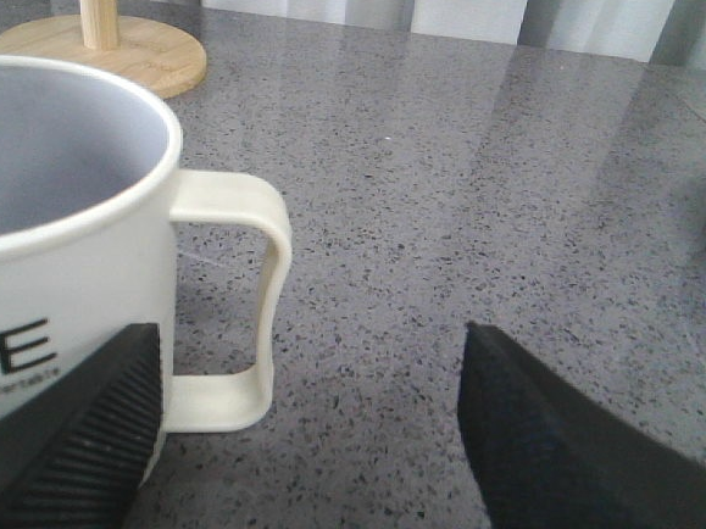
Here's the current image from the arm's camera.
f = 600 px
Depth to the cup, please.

About 6.7 in

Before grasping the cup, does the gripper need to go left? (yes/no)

Yes

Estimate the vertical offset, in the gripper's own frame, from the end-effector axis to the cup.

0.7 in up

